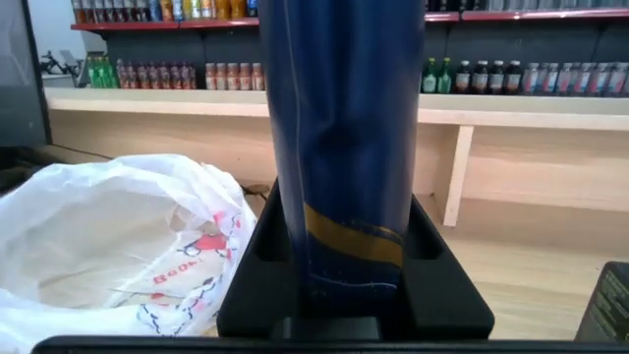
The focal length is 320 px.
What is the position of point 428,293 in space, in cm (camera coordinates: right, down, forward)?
(2.5, 2.5, 6.9)

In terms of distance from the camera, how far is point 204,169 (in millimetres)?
475

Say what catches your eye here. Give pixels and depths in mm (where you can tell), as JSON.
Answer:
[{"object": "bag", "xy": [117, 245], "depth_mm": 456}, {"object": "blue tube", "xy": [343, 147]}]

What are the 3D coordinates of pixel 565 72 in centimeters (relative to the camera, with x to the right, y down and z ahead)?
(123.9, -52.3, 153.4)

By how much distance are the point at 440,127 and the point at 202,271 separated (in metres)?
0.421

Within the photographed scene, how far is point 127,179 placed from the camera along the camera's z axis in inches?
17.18

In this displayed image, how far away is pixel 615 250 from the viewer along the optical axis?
429 millimetres

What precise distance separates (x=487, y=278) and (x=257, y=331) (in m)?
0.402

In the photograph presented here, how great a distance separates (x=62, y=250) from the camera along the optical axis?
41.1 centimetres

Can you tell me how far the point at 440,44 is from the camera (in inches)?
71.59

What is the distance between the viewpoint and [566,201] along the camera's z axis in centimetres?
53.4

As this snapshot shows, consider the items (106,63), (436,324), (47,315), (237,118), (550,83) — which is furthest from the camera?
(106,63)

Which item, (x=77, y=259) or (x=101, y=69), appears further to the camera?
(x=101, y=69)

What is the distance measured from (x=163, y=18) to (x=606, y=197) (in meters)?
2.139

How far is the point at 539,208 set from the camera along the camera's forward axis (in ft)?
1.742

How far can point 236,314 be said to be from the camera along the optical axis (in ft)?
0.215

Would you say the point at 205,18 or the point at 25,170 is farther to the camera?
the point at 205,18

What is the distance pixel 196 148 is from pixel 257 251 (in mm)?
635
